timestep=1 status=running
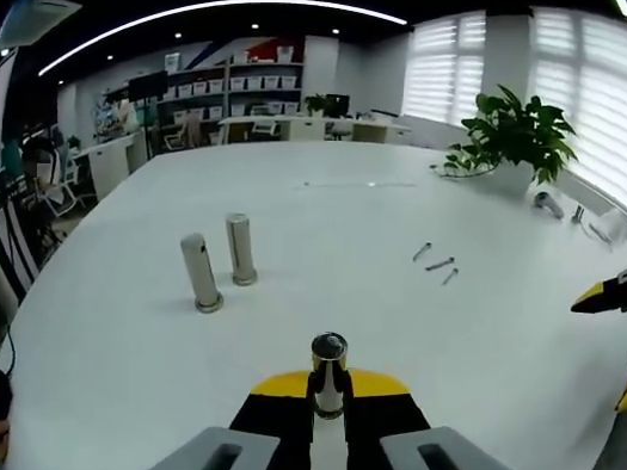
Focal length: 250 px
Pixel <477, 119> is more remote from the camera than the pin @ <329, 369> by 0.503 m.
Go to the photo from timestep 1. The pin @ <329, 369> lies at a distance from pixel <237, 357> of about 0.098 m.
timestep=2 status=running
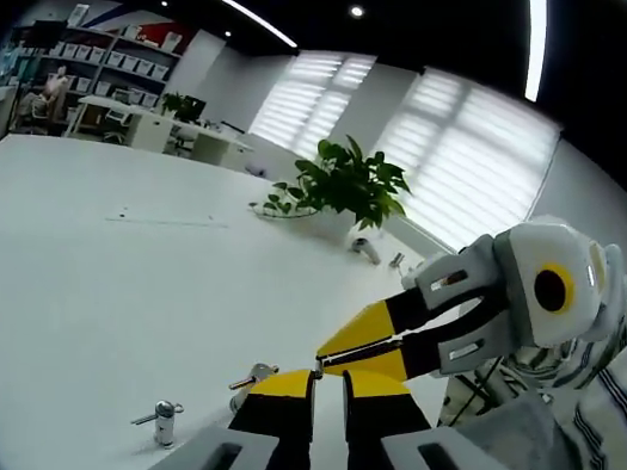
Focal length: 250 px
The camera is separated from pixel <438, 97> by 2.206 m.
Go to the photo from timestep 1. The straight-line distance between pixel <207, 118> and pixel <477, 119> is 4.832 m.
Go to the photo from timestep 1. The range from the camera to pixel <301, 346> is 0.170 m.
